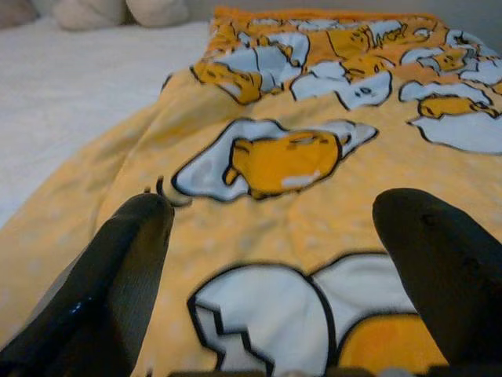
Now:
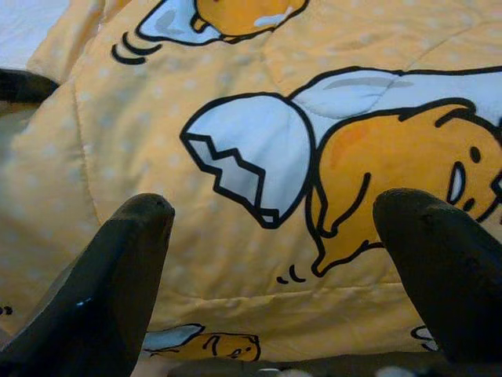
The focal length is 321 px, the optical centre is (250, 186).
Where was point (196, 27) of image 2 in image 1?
[227, 180]
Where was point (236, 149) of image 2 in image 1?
[245, 328]
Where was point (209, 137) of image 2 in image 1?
[218, 307]
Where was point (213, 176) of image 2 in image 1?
[215, 357]
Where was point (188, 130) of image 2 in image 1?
[197, 296]
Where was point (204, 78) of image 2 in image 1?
[224, 237]
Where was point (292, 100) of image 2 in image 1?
[313, 278]
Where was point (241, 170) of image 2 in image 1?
[248, 354]
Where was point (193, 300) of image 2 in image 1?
out of view
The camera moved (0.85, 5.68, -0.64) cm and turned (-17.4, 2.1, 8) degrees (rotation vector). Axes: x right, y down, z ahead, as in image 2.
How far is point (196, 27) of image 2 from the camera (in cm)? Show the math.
In image 1: (227, 180)
Lens distortion: small
Without the rotation = (227, 180) rotated by (17.4, -2.1, -8) degrees = (206, 83)
Disparity in y = 83 - 27 = 56 px
Pixels from centre = 83 - 186 = -103 px
Depth = (focal length × move down - pixels from centre × move ahead) / disparity = (321 × 5.68 - (-103) × (-0.64)) / 56 = (1823.28 - 65.92) / 56 = 1757.36 / 56 = 31.4 cm
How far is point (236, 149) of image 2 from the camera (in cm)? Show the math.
In image 1: (245, 328)
Lens distortion: small
Without the rotation = (245, 328) rotated by (17.4, -2.1, -8) degrees = (246, 223)
Disparity in y = 223 - 149 = 74 px
Pixels from centre = 223 - 186 = 37 px
Depth = (focal length × move down - pixels from centre × move ahead) / disparity = (321 × 5.68 - 37 × (-0.64)) / 74 = (1823.28 - (-23.68)) / 74 = 1846.96 / 74 = 25.0 cm
